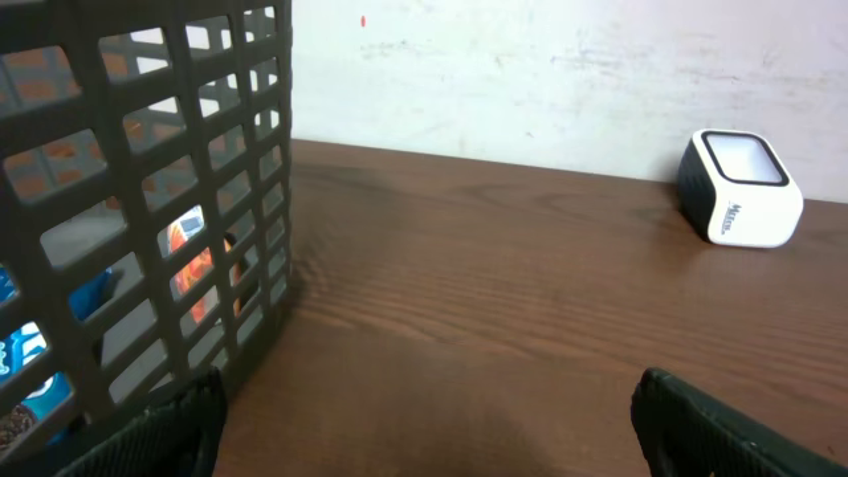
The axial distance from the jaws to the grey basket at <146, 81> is 8 cm.
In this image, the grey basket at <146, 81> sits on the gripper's left.
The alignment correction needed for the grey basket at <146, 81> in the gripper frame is 9 cm to the left and 6 cm up.
